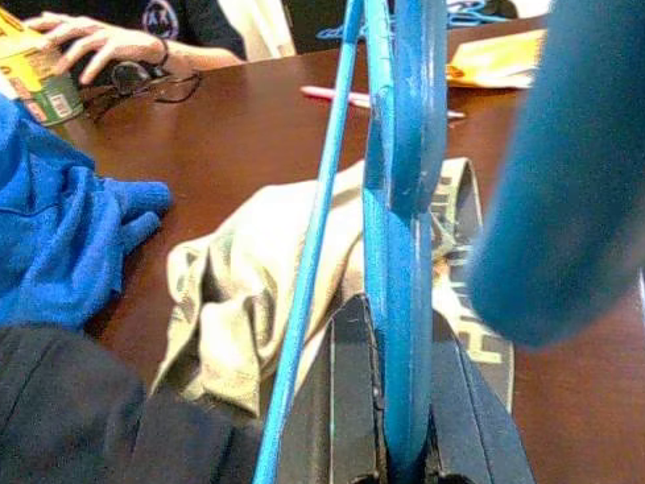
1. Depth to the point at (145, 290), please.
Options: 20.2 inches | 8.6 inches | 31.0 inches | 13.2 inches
13.2 inches
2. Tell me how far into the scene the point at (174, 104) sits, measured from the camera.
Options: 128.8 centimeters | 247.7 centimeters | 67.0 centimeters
67.0 centimeters
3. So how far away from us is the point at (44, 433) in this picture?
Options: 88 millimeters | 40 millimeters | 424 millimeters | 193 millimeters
193 millimeters
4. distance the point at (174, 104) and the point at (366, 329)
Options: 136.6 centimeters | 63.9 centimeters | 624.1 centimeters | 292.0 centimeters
63.9 centimeters
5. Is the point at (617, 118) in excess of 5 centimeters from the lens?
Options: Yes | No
Yes
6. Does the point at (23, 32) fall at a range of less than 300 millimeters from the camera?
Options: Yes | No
No
